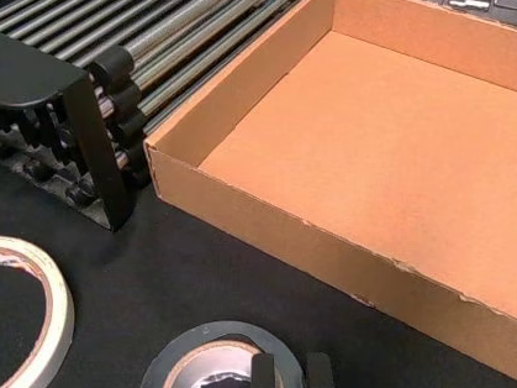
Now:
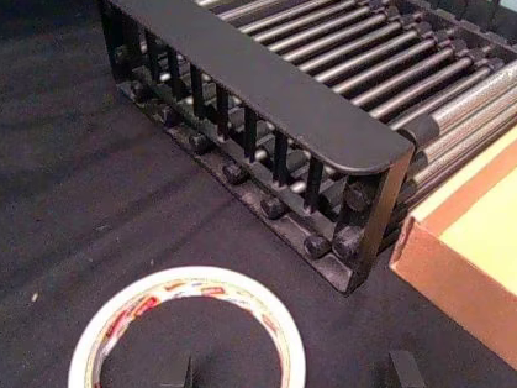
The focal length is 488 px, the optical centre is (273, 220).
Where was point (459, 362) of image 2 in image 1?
[220, 262]
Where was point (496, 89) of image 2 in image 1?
[195, 13]
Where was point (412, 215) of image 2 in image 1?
[146, 142]
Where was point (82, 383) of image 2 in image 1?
out of view
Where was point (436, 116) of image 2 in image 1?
[129, 47]
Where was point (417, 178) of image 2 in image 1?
[143, 107]
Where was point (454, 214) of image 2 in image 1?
[209, 136]
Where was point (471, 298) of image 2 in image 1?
[213, 202]
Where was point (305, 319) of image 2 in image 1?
[75, 262]
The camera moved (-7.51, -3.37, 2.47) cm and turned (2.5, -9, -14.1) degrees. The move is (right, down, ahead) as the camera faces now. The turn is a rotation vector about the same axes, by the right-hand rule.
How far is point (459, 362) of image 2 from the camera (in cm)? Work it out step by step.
Same point in image 1: (220, 262)
Lens distortion: small
Corrected for the turn = (220, 262) rotated by (-2.5, 9, 14.1) degrees = (285, 278)
Parallax in x = 285 - 459 = -174 px
Pixels from centre = 285 - 273 = 12 px
Depth = (focal length · move right - pixels from centre · move ahead) / parallax = (488 · (-7.51) - 12 · 2.47) / (-174) = (-3664.88 - 29.64) / (-174) = -3694.52 / (-174) = 21.2 cm
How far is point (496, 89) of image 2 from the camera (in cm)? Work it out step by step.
Same point in image 1: (195, 13)
Lens distortion: small
Corrected for the turn = (195, 13) rotated by (-2.5, 9, 14.1) degrees = (321, 35)
Parallax in x = 321 - 496 = -175 px
Pixels from centre = 321 - 273 = 48 px
Depth = (focal length · move right - pixels from centre · move ahead) / parallax = (488 · (-7.51) - 48 · 2.47) / (-175) = (-3664.88 - 118.56) / (-175) = -3783.44 / (-175) = 21.6 cm
